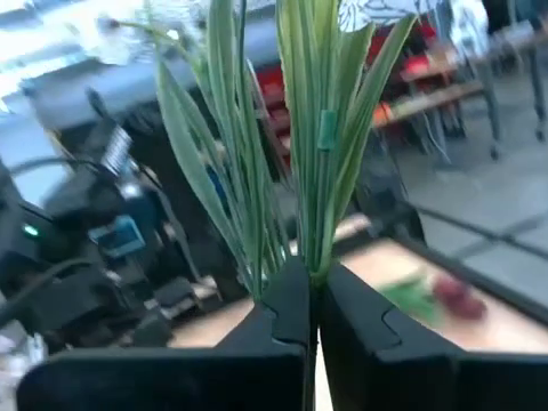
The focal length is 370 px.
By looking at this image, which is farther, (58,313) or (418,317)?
(418,317)

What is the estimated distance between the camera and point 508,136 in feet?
12.674

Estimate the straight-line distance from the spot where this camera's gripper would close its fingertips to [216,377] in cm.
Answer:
7.7

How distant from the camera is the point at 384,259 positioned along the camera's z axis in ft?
2.420

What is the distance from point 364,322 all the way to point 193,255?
27.05 inches

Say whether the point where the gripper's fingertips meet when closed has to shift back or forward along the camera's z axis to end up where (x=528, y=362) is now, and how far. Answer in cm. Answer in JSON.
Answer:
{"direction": "back", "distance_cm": 7.5}

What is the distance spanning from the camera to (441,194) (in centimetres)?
310.8

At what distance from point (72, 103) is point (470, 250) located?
431.2 centimetres

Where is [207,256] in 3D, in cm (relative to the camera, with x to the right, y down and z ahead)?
(-13.2, 10.1, 73.5)

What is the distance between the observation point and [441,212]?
2787 millimetres

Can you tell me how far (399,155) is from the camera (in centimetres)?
441.6

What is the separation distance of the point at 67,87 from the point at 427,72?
154.99 inches

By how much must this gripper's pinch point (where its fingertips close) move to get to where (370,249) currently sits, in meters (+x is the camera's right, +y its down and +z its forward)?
(0.198, 0.077, 0.690)

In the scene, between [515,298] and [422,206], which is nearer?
[515,298]

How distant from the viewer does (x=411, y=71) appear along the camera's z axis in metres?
3.837

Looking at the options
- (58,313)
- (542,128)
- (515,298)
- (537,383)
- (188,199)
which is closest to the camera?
(537,383)

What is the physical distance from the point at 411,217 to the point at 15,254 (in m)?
0.735

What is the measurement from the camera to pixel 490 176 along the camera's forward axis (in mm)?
3102

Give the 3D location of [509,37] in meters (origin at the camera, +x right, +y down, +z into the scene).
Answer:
(2.142, -1.529, 3.264)

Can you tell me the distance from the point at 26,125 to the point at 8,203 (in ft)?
15.442

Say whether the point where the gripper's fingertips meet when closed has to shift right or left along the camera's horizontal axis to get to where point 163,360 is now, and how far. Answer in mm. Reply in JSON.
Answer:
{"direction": "left", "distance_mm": 23}

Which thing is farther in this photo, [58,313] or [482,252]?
[482,252]

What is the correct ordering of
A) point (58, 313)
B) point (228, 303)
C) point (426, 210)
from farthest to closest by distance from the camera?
point (426, 210), point (228, 303), point (58, 313)

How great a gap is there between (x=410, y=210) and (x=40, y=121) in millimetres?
4585

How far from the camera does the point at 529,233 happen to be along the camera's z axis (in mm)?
2135

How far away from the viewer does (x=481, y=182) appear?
10.068 feet

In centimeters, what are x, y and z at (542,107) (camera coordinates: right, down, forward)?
(261.3, -94.8, 348.2)
